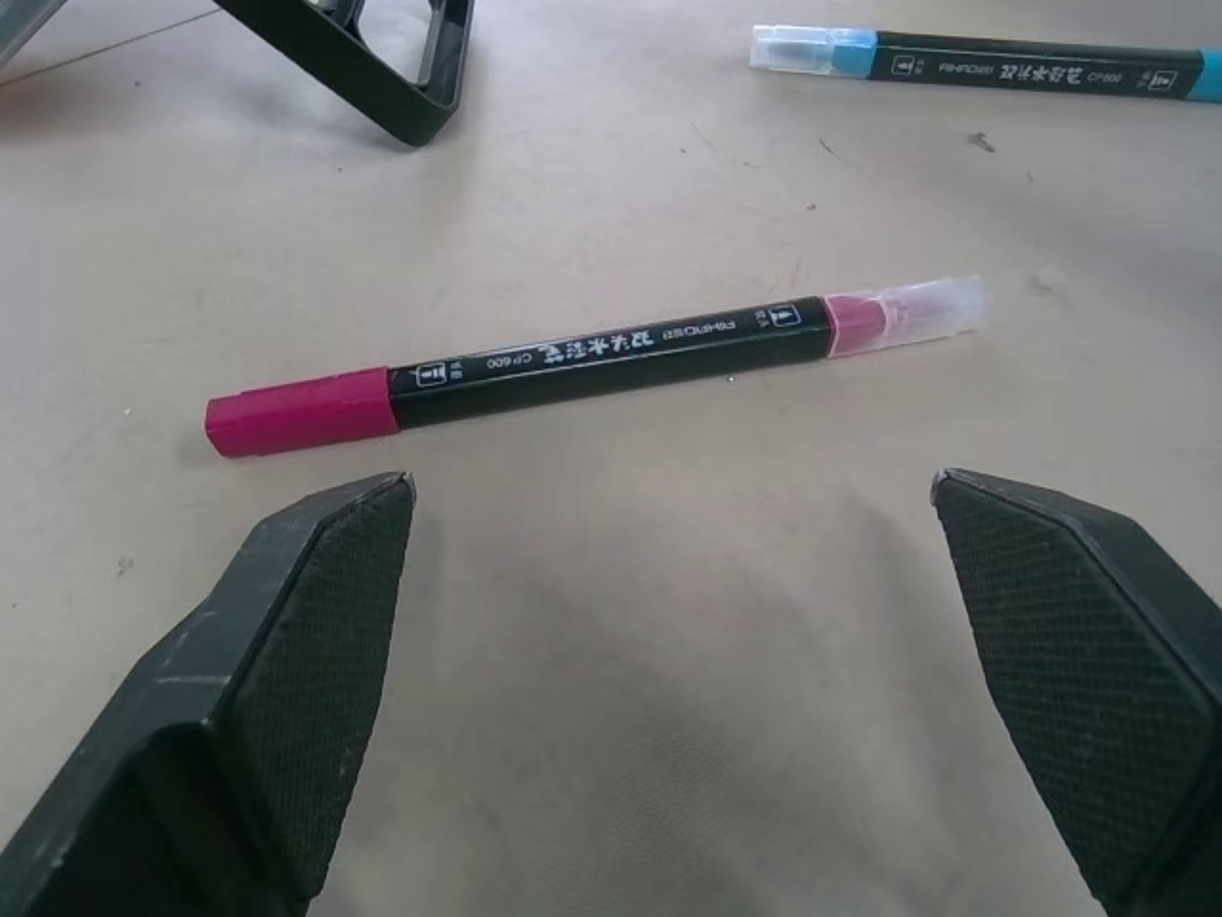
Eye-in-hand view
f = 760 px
### Edge to edge, how wide is the pink-ended pen in centimetres? Reply in plain English.
Somewhere near 1.0 cm.

### What's the physical length of the pink-ended pen in centimetres? Reply in plain English.
Approximately 13.9 cm.

### Depth reading at the pink-ended pen in centimetres? Reply in plain English.
About 12.9 cm.

